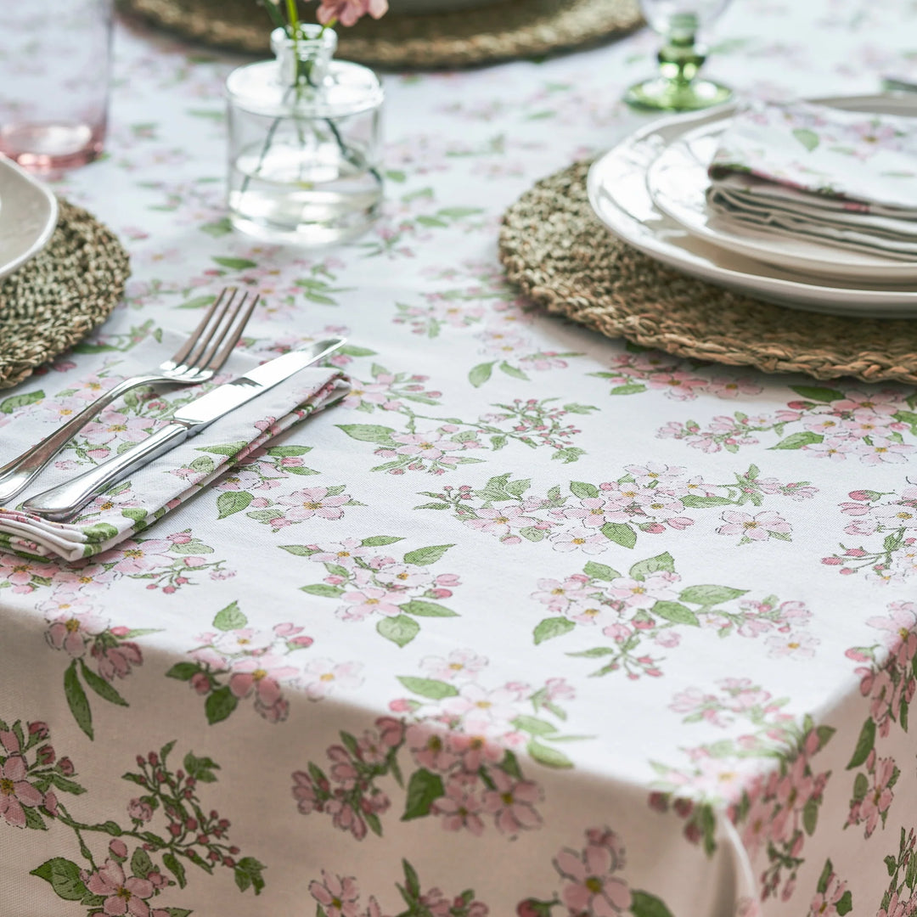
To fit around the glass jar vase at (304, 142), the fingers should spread 0.09 m.
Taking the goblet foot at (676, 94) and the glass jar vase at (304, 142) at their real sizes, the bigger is the glass jar vase.
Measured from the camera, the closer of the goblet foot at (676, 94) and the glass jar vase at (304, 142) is the glass jar vase.
